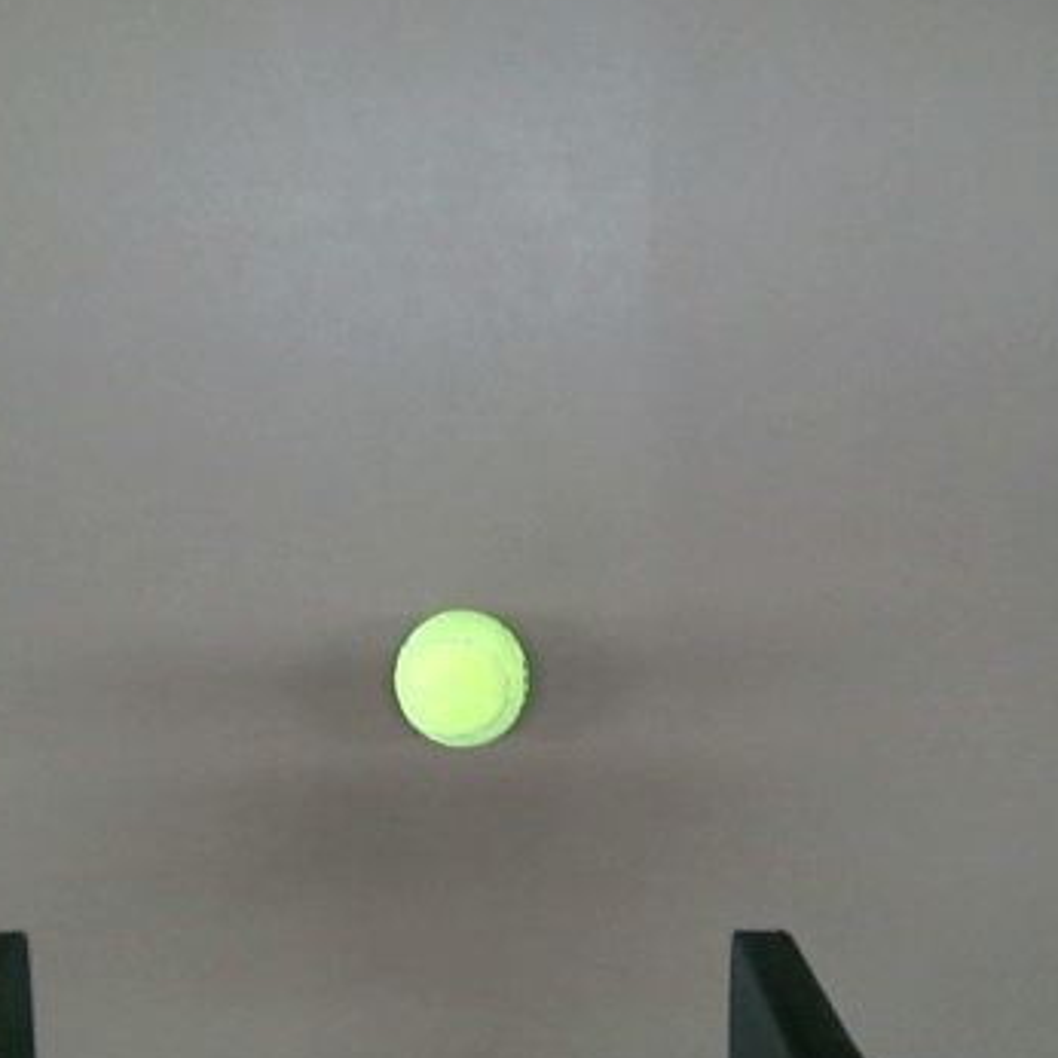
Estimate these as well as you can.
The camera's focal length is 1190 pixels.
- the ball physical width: 6.6 cm
